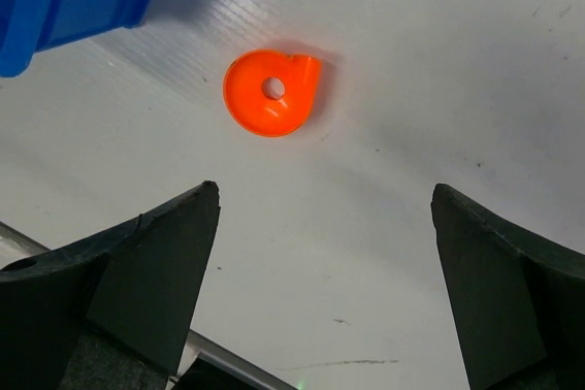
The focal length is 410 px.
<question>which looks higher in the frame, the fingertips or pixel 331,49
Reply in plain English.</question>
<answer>In the frame, pixel 331,49 appears higher than the fingertips.</answer>
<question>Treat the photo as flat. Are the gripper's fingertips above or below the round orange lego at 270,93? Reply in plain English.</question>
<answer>The gripper's fingertips appear below the round orange lego at 270,93 in the photo.</answer>
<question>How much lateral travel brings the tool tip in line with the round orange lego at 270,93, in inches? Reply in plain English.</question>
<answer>I need to move sideways to line up with the round orange lego at 270,93, and the move is 1.3 in left.</answer>
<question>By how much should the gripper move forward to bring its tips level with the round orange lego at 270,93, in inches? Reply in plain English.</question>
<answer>Ignoring sideways offset, the round orange lego at 270,93 is ahead of the fingertips along the gripper's pointing direction by 3.3 in.</answer>
